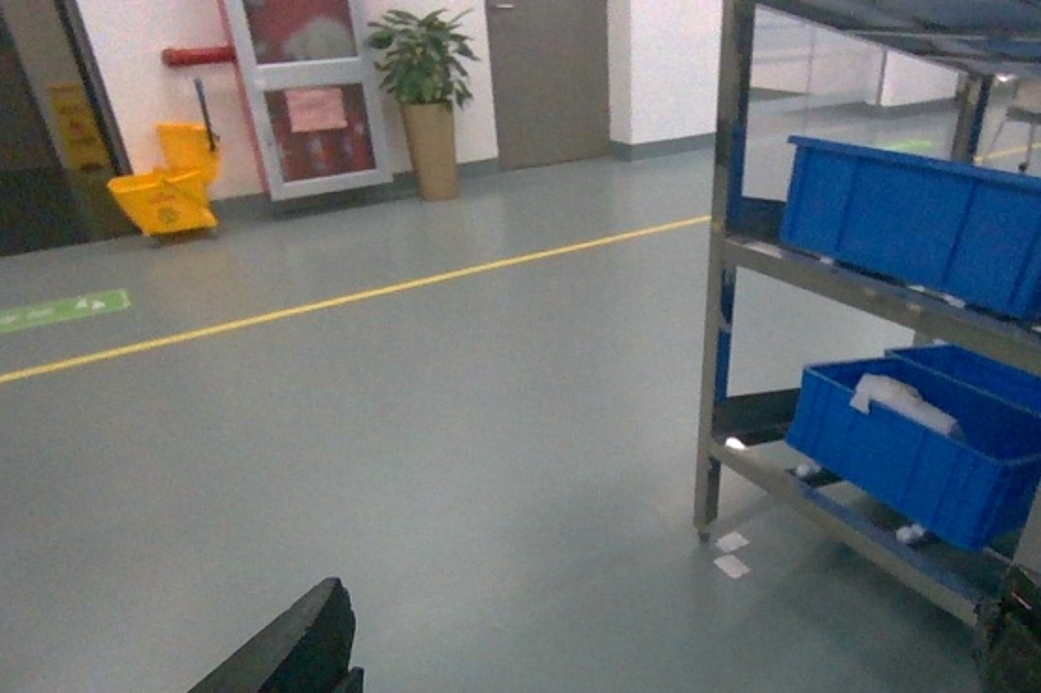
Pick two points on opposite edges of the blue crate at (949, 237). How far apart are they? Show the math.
Physical size ≈ 16.7 cm
Edges: (940, 290), (962, 164)
Apparent size = √((962 - 940)² + (290 - 164)²) = 128 px
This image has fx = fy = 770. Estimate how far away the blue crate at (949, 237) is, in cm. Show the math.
Distance = focal length · physical size / apparent size = 770 · 16.7 / 128 = 100.5 cm
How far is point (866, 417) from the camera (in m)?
1.345
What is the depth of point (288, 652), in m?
0.082
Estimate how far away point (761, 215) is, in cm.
136.1
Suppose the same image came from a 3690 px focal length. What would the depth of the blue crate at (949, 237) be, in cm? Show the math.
Distance = focal length · physical size / apparent size = 3690 · 16.7 / 128 = 481.4 cm
